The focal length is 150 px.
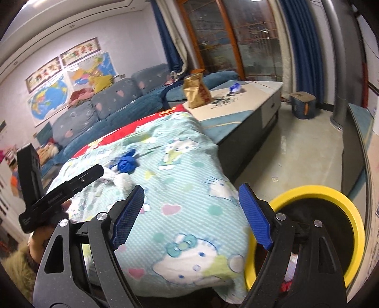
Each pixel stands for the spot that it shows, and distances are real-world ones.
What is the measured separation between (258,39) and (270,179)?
2060 mm

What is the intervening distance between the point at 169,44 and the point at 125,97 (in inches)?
52.21

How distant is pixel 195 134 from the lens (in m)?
0.43

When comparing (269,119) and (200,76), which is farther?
(269,119)

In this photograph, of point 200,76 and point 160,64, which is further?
point 160,64

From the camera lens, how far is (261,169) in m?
0.95

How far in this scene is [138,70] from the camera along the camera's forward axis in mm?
2792

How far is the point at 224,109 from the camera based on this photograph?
91.5 centimetres

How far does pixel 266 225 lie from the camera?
6.4 cm

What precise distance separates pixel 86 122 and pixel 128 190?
2503 mm

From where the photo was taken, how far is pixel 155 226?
0.721ft

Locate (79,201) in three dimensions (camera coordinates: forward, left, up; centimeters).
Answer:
(33.0, 33.2, -15.2)

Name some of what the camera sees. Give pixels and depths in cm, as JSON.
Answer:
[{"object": "dark box", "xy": [303, 104], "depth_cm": 113.6}, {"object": "crumpled blue glove", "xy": [127, 163], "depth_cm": 38.2}, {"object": "brown paper bag", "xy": [197, 92], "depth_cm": 102.2}, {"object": "white knit glove", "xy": [120, 180], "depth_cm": 30.0}, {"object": "cartoon-cat blanket", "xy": [190, 213], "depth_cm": 22.6}, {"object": "blue sofa", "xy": [106, 106], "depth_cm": 226.7}]

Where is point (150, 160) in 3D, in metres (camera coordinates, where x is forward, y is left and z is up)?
(0.391, 0.105, -0.027)

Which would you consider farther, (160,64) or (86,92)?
(160,64)

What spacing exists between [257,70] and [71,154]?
10.057 ft

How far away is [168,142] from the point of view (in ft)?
1.35

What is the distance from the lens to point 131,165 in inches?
15.17
